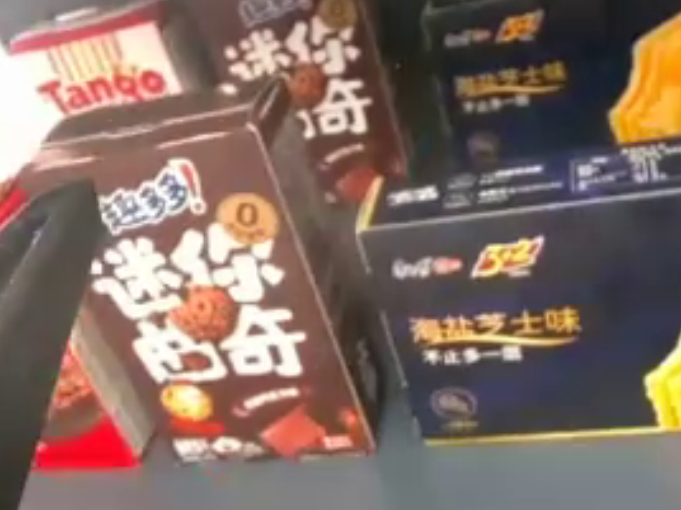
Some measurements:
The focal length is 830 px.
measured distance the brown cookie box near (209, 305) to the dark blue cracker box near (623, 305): 140 mm
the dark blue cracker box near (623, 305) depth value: 272 mm
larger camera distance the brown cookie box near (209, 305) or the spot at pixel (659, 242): the brown cookie box near (209, 305)
